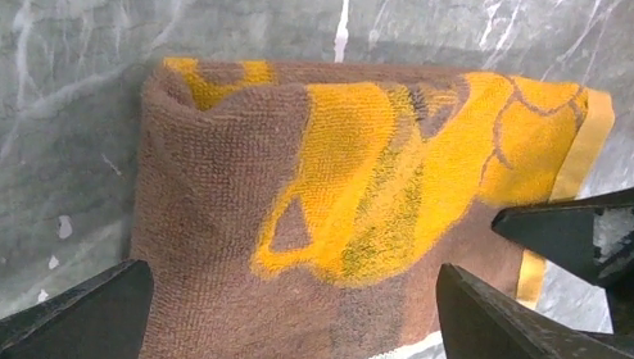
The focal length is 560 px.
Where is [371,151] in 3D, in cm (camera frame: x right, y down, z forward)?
(1.9, -0.9, 19.0)

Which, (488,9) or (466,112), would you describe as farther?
(488,9)

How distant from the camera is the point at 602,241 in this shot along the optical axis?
11.27 inches

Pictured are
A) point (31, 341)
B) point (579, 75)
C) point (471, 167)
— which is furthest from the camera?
point (579, 75)

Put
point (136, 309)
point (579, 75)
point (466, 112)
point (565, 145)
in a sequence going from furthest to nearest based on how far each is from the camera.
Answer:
point (579, 75) → point (565, 145) → point (466, 112) → point (136, 309)

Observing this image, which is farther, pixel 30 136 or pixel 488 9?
pixel 488 9

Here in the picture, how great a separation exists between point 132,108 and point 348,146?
6.7cm

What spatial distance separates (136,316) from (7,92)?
0.065m

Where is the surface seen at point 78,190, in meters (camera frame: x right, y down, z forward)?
(-0.068, 0.003, 0.158)

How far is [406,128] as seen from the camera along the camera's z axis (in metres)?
0.200

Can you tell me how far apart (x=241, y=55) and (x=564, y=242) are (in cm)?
20.4

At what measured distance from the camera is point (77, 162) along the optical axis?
0.512 ft

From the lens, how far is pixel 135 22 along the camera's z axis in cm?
15.7

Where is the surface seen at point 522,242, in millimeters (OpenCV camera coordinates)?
(111, 34, 297)

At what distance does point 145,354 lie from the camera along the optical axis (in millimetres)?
162

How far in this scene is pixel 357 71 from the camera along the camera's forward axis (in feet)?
0.672

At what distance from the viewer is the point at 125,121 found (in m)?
0.162

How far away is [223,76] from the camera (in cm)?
16.2

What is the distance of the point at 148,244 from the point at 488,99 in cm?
15.5

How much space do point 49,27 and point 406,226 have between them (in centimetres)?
15.1

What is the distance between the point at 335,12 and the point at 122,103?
8.4 cm

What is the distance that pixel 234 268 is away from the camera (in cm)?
16.5
